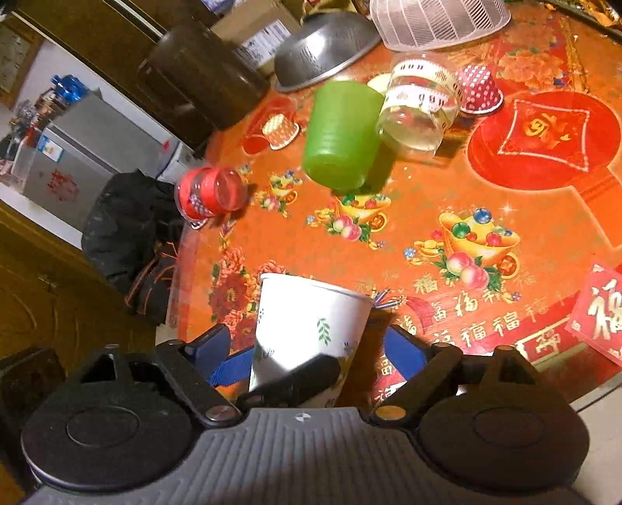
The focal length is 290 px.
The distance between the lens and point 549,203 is 14.3 cm.
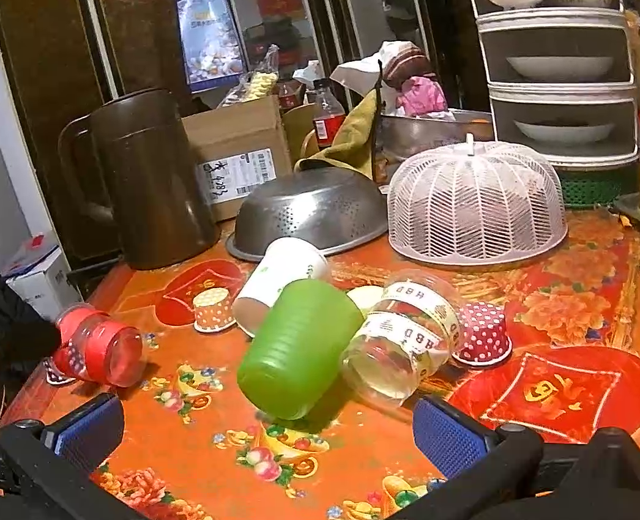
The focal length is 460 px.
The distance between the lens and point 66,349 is 34.4 cm.
